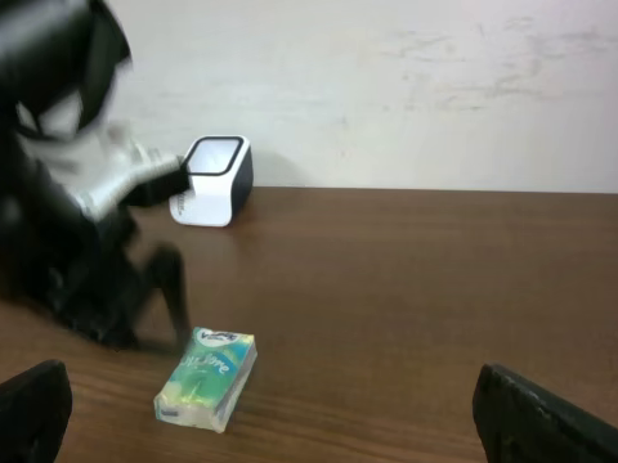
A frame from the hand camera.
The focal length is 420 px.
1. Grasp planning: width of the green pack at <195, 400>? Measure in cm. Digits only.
4.8
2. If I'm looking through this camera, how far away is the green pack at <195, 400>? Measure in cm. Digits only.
27.6
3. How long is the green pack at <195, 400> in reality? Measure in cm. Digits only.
7.1
